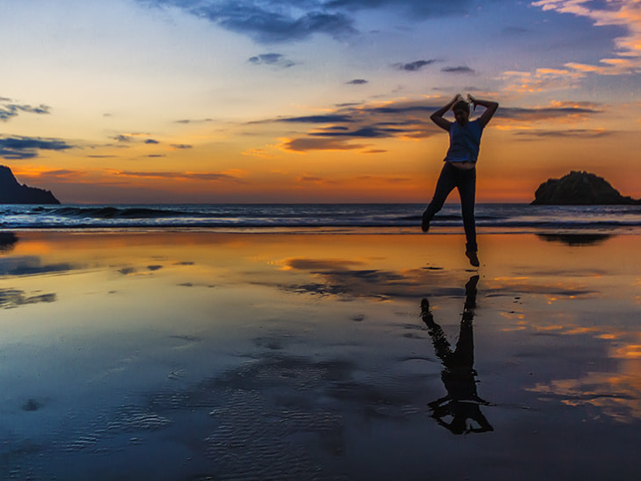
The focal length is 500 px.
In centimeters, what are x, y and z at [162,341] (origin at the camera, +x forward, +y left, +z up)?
(436, 135, -87)

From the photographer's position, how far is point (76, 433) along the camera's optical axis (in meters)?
2.60

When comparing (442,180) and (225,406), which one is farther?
(442,180)

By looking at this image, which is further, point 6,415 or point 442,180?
point 442,180

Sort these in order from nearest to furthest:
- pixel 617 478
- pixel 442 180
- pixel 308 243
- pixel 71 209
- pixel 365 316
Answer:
1. pixel 617 478
2. pixel 365 316
3. pixel 442 180
4. pixel 308 243
5. pixel 71 209

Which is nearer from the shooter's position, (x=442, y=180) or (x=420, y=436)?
(x=420, y=436)

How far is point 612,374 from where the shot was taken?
335cm

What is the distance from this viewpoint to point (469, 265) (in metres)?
9.24

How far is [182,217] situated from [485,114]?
98.0ft

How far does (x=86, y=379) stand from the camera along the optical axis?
3.46 metres

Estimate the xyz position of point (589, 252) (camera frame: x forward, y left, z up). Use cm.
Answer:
(1124, -614, -28)

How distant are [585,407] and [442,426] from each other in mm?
889

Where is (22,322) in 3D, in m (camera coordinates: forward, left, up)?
(5.14, 2.99, -0.82)

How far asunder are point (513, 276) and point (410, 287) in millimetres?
2077

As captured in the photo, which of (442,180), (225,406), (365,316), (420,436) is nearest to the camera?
(420,436)

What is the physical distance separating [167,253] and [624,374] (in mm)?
9850

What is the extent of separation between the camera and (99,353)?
4.06 meters

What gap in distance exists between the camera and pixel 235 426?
2645 mm

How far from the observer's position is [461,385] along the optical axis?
3192mm

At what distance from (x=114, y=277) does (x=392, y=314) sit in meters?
4.76

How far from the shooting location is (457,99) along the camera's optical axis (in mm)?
6795

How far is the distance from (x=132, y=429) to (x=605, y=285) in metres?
6.69

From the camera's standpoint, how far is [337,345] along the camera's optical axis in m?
4.19
